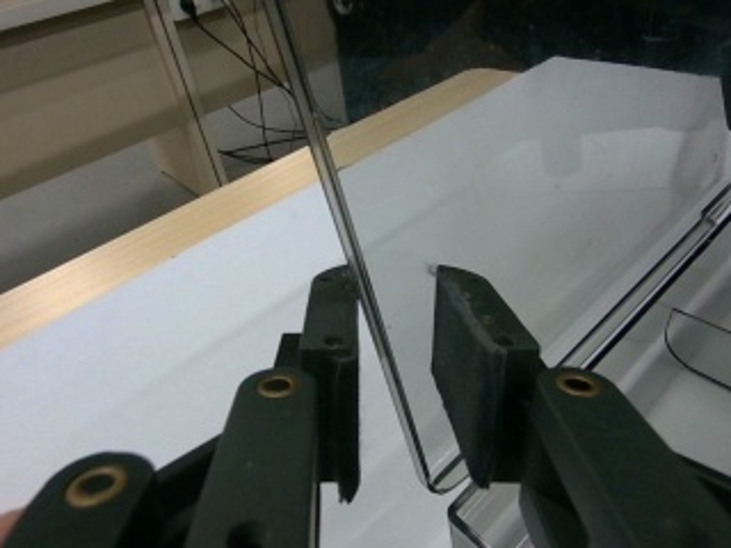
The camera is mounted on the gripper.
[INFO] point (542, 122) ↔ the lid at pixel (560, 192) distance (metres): 0.03
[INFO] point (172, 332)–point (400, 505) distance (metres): 0.15
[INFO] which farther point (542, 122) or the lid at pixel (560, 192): lid at pixel (560, 192)
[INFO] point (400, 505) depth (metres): 0.17
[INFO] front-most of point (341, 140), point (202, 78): point (341, 140)
